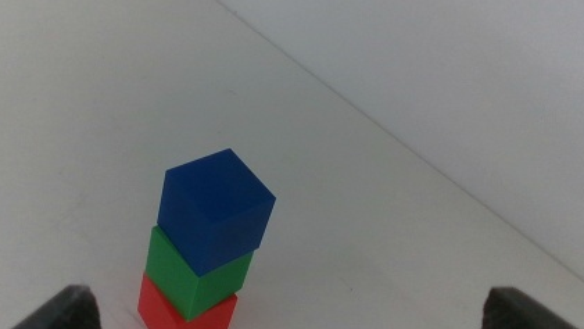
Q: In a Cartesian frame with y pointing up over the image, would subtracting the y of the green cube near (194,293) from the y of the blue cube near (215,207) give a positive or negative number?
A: Positive.
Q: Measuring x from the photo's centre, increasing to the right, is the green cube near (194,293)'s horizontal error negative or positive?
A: Negative.
